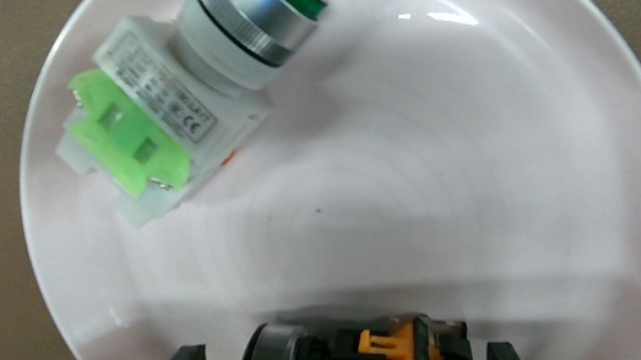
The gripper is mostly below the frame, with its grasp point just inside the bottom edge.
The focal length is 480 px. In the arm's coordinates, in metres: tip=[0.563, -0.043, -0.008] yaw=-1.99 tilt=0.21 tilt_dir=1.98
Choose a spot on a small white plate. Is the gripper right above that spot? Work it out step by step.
Small white plate: pixel (463, 158)
Spot straight below the gripper: (346, 351)
Gap right in the picture ≈ 0.037 m
Gap up in the picture ≈ 0.070 m
Picture right, in the arm's axes = (cos(yaw), sin(yaw)) = (cos(-1.99), sin(-1.99)) = (-0.407, -0.913)
Picture up, in the arm's axes = (-sin(yaw), cos(yaw)) = (0.913, -0.407)
Move = gap right × picture right + gap up × picture up = 0.037 × (-0.407, -0.913) + 0.070 × (0.913, -0.407) = (0.049, -0.062) m
Goal = tip + move = (0.563, -0.043) + (0.049, -0.062) = (0.612, -0.105) m
Length of the move = √(0.049² + (-0.062)²) = 0.079 m
Lined up (within 0.02 m)? 0.079 ≥ 0.02, so no
